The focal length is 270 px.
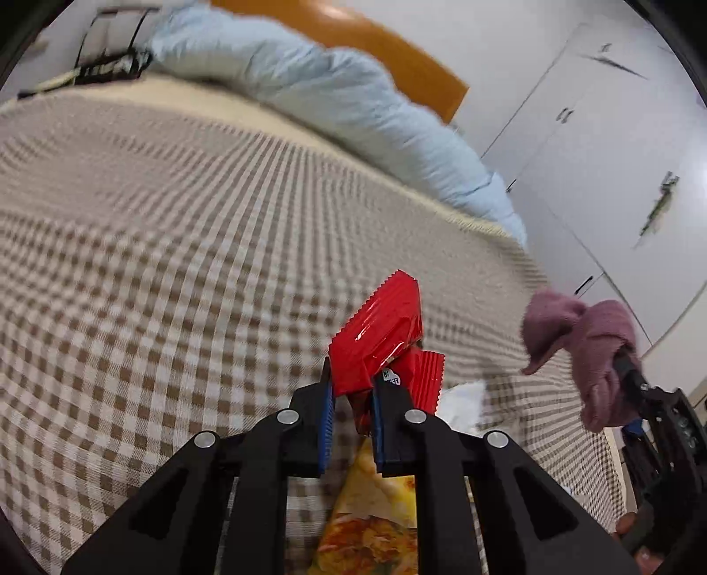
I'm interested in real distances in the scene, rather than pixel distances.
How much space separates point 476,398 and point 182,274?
24.0 cm

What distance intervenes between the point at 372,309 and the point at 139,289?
0.125 m

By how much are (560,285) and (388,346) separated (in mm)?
1370

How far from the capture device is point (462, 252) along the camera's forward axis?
0.454 meters

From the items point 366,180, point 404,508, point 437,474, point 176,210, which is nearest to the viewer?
point 437,474

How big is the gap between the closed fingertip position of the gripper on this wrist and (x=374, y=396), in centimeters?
4.5

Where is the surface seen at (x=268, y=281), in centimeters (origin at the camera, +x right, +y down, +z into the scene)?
(-5.4, -1.0, 17.4)

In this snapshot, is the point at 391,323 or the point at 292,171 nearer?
the point at 391,323

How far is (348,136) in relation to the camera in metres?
0.499

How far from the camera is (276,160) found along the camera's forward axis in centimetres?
32.4

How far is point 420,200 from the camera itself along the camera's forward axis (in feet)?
1.739

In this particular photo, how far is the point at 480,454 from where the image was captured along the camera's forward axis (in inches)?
2.39

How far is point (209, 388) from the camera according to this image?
111 mm

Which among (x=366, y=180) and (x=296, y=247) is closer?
(x=296, y=247)

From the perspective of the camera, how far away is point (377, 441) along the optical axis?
6.9cm

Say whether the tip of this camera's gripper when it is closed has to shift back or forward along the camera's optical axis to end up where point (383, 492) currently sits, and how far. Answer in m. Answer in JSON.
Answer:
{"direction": "back", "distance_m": 0.030}

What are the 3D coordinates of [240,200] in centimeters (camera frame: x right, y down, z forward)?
(-9.8, -8.7, 22.1)

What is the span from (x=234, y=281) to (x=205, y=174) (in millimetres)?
146

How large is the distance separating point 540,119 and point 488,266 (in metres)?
1.651

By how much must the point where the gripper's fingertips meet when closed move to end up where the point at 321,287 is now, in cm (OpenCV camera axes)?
(-2.0, -4.2, 6.6)

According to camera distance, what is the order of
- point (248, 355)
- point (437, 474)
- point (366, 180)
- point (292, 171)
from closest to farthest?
point (437, 474), point (248, 355), point (292, 171), point (366, 180)

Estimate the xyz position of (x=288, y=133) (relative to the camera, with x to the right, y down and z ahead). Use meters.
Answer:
(-0.117, -0.311, 0.442)

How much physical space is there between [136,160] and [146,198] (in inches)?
3.15

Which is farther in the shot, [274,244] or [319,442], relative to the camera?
[274,244]

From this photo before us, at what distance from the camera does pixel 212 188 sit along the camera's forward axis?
0.698 feet

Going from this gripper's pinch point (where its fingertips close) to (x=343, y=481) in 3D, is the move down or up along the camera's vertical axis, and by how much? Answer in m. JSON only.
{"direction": "down", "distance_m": 0.055}

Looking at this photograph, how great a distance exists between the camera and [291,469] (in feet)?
0.198
